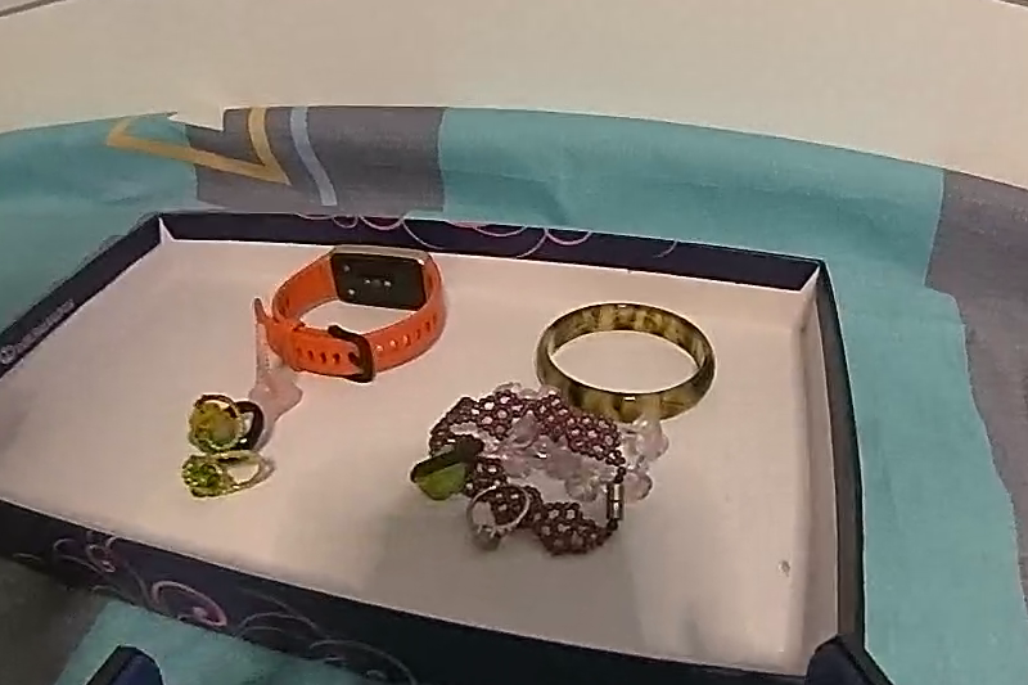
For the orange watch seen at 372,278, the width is 2.7 inches.
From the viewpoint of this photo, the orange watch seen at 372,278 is 12.1 inches away.
